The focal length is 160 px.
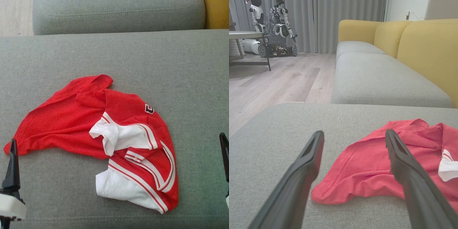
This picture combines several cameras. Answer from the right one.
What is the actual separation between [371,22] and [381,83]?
244.5cm

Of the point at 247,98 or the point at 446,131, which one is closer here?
the point at 446,131

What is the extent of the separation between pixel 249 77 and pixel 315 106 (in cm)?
178.0

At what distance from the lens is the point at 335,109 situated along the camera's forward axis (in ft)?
1.553

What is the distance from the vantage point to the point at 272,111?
473 millimetres

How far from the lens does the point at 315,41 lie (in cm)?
361.9

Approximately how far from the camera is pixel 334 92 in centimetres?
76.2

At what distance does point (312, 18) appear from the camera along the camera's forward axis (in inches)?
133.89

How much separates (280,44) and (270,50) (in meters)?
0.263

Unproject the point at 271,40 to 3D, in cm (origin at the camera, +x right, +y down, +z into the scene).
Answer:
(-134.9, -140.9, 305.6)

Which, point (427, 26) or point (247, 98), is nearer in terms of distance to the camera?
point (427, 26)

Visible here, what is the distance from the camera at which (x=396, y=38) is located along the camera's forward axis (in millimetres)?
1613

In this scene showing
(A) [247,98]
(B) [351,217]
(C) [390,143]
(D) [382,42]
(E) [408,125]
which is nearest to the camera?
(C) [390,143]

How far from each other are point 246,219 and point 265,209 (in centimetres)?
20.5

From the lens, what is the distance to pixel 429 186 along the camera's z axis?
0.060 m

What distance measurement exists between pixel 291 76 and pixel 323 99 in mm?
826

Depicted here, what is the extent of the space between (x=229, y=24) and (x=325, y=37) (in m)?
1.776

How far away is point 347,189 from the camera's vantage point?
211 mm

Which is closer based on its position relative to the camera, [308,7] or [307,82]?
[307,82]

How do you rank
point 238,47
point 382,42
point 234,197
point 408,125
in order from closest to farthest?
point 234,197 < point 408,125 < point 382,42 < point 238,47

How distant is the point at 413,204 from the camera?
0.198 ft

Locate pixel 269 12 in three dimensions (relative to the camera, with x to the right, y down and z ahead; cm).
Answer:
(-147.1, -202.0, 317.9)

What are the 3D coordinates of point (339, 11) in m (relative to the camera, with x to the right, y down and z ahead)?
(-0.079, -2.184, 3.352)
